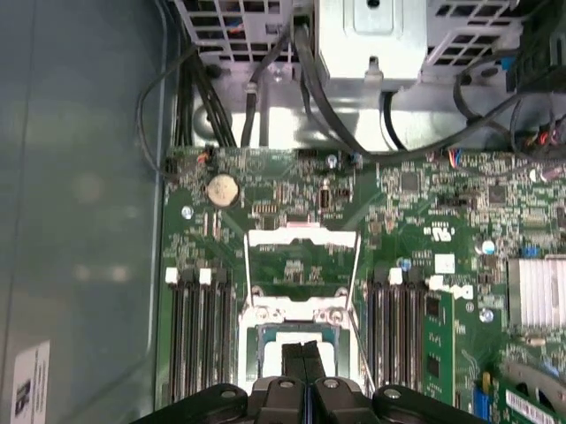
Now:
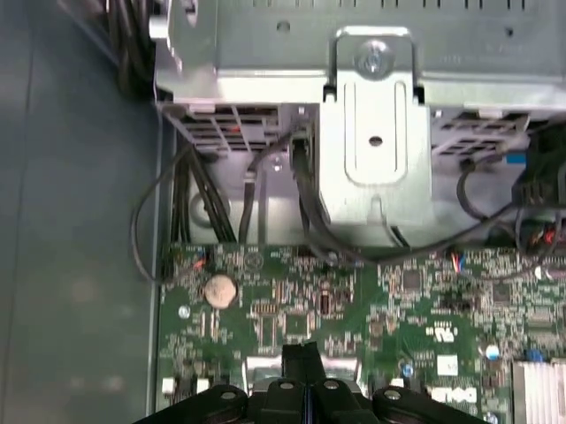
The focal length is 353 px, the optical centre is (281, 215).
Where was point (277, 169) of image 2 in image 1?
[278, 80]
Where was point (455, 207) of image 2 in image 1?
[452, 116]
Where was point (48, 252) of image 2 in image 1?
[60, 81]
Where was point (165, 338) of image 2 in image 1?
[169, 238]
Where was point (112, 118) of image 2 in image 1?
out of view
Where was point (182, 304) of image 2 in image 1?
[185, 204]
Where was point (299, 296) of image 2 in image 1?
[299, 197]
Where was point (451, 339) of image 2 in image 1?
[448, 239]
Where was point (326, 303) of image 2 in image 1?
[326, 197]
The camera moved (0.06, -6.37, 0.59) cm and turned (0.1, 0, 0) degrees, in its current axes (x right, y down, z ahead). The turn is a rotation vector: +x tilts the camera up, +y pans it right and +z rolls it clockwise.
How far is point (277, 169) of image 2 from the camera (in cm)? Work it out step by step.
In image 1: (278, 80)
Lens distortion: small
Without the rotation = (278, 80) rotated by (-0.1, 0, 0) degrees = (278, 81)
Shift in y = 81 - 169 = -88 px
Pixels from centre = 81 - 215 = -134 px
Depth = (focal length * move down - pixels from centre * move ahead) / shift = (353 * (-6.37) - (-134) * 0.59) / (-88) = (-2248.61 - (-79.06)) / (-88) = -2169.55 / (-88) = 24.7 cm
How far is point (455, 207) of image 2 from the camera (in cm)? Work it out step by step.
In image 1: (452, 116)
Lens distortion: small
Without the rotation = (452, 116) rotated by (-0.1, 0, 0) degrees = (452, 117)
Shift in y = 117 - 207 = -90 px
Pixels from centre = 117 - 215 = -98 px
Depth = (focal length * move down - pixels from centre * move ahead) / shift = (353 * (-6.37) - (-98) * 0.59) / (-90) = (-2248.61 - (-57.82)) / (-90) = -2190.79 / (-90) = 24.3 cm
